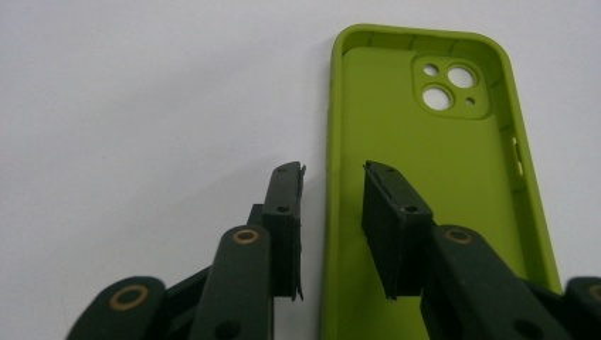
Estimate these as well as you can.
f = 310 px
The front-to-back separation from pixel (146, 255) back to pixel (182, 95) is 25 millimeters.
The actual distance between the green phone case near (433, 191) and pixel (399, 149) is close to 21 millimeters.
Along the camera's viewing axis, the green phone case near (433, 191) is 118 millimeters out.
The direct distance between pixel (146, 255) and pixel (261, 20) works out to 116 millimeters.
For pixel (261, 20) versus pixel (68, 152), closer to the camera is pixel (68, 152).
The estimated distance from pixel (275, 172) to pixel (281, 109) is 45 millimeters.
Comparing pixel (275, 172) and pixel (399, 149), the smaller distance from the camera belongs to pixel (275, 172).
In this image, the depth of pixel (281, 109) is roughly 130 millimeters.
